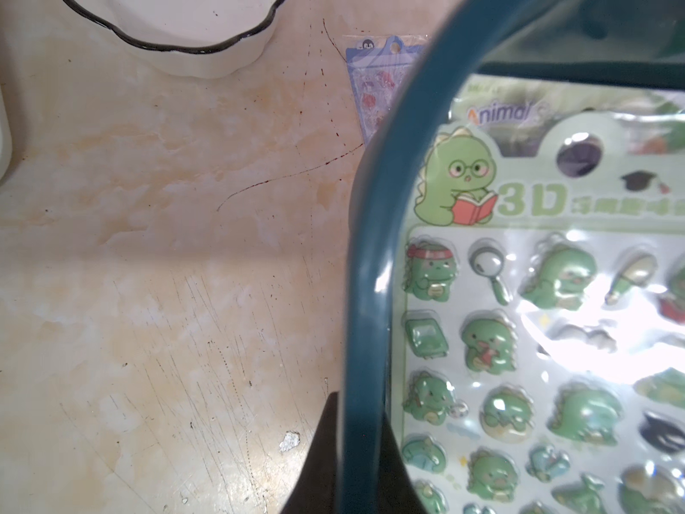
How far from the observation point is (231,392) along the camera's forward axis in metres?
0.194

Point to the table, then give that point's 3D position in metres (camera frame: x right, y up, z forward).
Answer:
(135, 290), at (-0.130, -0.019, 0.185)

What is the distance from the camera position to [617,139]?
0.239ft

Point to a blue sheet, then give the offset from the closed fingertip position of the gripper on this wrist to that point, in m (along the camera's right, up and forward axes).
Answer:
[373,84], offset (0.024, 0.182, 0.137)

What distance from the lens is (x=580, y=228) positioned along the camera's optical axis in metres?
0.078

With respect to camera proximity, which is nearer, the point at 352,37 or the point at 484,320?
the point at 484,320

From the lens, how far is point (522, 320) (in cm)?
8.6

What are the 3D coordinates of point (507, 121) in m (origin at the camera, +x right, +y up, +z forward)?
(0.044, 0.034, 0.074)

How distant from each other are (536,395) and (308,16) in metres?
0.273

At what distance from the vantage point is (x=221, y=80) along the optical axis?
20.6cm

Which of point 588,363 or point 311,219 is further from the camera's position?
point 311,219

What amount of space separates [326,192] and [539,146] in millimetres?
158

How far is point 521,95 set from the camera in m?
0.073

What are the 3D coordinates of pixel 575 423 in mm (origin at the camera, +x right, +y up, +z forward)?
(76, -51, 93)

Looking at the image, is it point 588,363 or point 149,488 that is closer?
point 588,363

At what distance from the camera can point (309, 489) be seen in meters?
0.063

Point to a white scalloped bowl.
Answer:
[198,39]

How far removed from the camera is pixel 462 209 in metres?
0.079

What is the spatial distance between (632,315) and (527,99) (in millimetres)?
69

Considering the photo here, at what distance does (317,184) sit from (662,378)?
0.195m
